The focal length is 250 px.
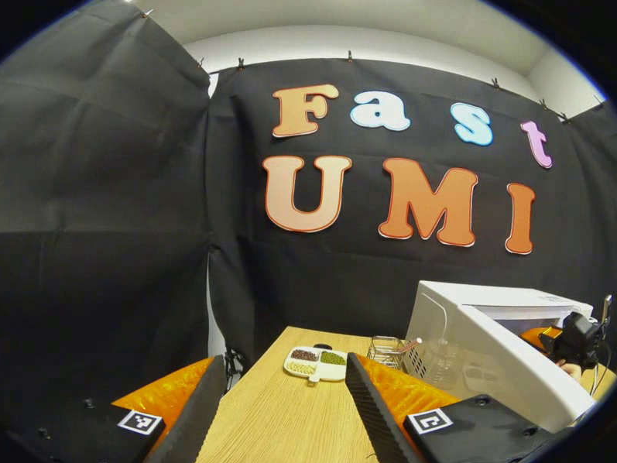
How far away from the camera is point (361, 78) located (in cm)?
91.2

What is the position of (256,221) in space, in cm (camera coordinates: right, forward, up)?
(-20.4, 96.4, 4.5)

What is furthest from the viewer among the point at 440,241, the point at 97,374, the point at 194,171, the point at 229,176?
the point at 229,176

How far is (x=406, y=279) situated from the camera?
808mm

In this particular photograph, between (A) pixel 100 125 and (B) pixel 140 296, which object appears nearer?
(A) pixel 100 125

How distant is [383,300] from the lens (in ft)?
2.711

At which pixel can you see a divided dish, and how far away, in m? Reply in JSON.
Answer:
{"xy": [316, 362], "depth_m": 0.525}

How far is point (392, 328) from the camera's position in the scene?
81.4 cm

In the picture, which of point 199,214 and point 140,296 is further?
point 199,214

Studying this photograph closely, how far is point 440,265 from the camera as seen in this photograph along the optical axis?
0.785m

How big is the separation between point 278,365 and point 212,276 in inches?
22.99

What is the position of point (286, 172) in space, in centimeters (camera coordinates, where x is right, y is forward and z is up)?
(-7.9, 92.7, 26.0)

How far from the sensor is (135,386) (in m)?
0.479

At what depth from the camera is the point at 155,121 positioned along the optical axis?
648 mm

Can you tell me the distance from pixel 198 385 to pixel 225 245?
3.097 feet

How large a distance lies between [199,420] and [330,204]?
0.841 m

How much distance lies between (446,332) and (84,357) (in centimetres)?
80.8

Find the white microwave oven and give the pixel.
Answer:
[488, 333]

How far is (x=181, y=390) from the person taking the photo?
0.274 feet
